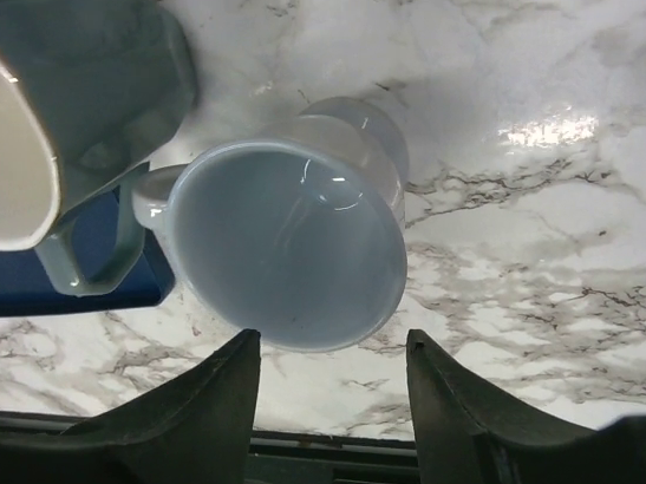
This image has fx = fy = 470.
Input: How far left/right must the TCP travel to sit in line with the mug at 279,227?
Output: 0.026 m left
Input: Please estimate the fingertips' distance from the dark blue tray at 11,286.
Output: 0.322 m
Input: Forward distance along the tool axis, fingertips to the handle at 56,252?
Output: 0.042 m
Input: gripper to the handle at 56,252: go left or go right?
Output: left
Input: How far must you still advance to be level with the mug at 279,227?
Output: 0.073 m
